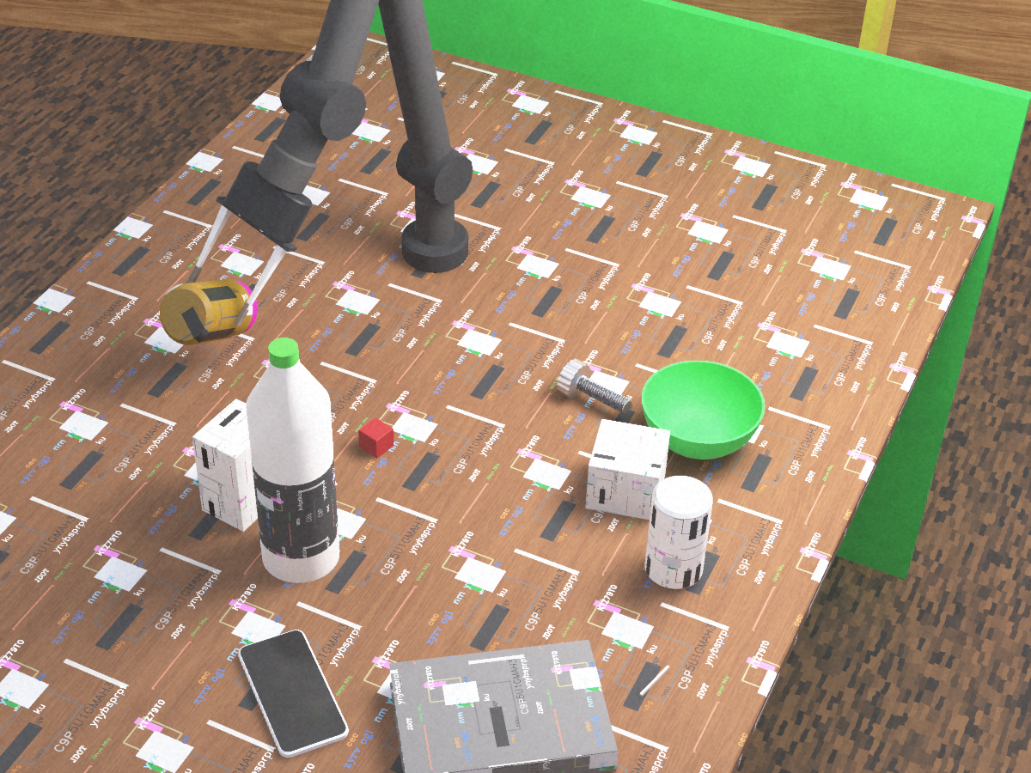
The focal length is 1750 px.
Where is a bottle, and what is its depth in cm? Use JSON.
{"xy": [293, 468], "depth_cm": 183.7}
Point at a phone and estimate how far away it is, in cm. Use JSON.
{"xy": [292, 693], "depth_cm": 183.2}
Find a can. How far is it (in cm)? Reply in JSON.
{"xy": [678, 532], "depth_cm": 189.7}
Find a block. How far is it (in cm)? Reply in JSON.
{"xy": [375, 437], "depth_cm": 209.2}
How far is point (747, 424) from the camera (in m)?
2.135
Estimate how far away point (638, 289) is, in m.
2.362
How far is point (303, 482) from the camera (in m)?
1.855
